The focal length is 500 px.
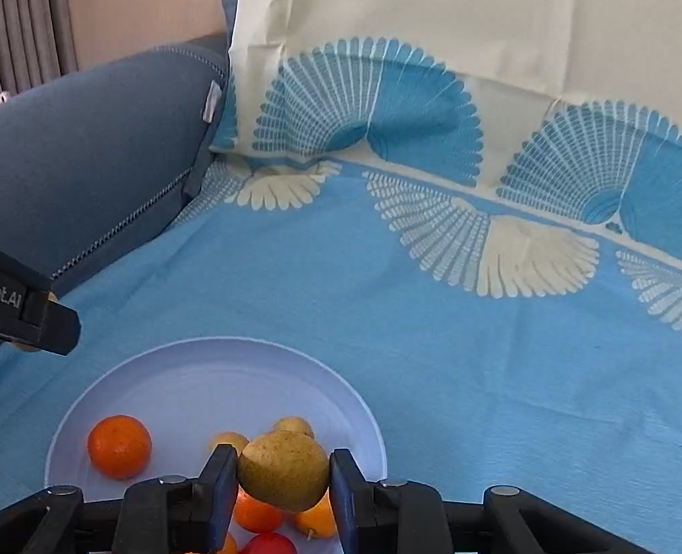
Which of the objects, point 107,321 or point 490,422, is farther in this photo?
point 107,321

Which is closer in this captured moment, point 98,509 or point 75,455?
point 98,509

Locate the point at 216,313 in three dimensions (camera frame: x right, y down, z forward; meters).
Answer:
(-0.097, 0.028, 0.389)

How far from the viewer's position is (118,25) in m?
0.81

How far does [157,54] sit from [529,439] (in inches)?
22.99

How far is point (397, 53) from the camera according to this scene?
1.674ft

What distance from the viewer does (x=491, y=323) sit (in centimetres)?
39.9

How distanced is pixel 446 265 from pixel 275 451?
1.177 ft

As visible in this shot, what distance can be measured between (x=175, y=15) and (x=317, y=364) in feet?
2.42

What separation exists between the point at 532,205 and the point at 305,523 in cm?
42.6

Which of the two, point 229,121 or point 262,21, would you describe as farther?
point 229,121

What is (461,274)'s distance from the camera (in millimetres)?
451

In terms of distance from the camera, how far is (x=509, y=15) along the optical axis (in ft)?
1.52

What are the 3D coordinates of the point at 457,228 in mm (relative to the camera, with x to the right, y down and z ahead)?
(113, -49, 483)

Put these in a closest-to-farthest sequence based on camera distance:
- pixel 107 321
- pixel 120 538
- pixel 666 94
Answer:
pixel 120 538 → pixel 107 321 → pixel 666 94

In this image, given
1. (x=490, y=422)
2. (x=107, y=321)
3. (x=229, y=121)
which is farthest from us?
(x=229, y=121)

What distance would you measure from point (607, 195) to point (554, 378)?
261mm

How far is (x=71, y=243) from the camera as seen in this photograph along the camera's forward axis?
0.39 m

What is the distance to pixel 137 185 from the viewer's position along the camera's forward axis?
0.46 m

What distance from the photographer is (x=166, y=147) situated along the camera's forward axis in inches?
19.71

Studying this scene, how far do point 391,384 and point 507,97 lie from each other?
13.33 inches

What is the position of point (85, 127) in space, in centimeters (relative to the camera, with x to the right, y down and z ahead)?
(-22.8, -14.4, 40.7)

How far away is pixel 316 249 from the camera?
0.46 metres
